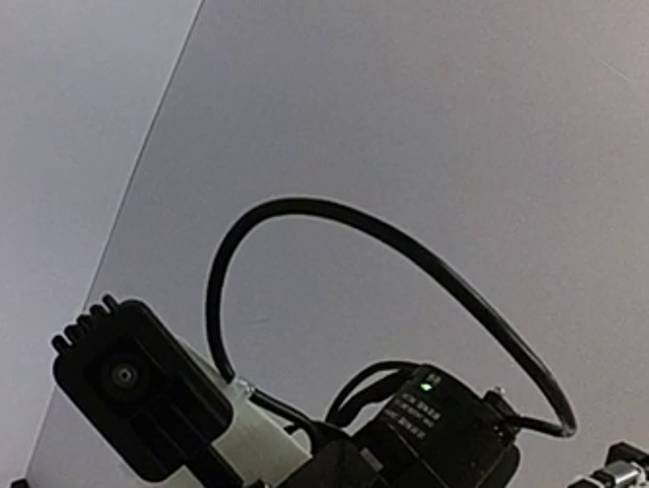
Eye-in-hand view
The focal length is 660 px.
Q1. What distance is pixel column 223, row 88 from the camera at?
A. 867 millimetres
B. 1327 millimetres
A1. A

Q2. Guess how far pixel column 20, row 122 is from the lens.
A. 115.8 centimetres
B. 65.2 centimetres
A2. B

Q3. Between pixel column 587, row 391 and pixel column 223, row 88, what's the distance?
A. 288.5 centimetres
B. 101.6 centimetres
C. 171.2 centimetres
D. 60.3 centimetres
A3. D

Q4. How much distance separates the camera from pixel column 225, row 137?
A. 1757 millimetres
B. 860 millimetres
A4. B

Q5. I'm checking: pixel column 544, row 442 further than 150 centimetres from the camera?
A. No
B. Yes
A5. A

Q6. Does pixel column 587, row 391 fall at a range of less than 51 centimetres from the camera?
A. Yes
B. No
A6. B

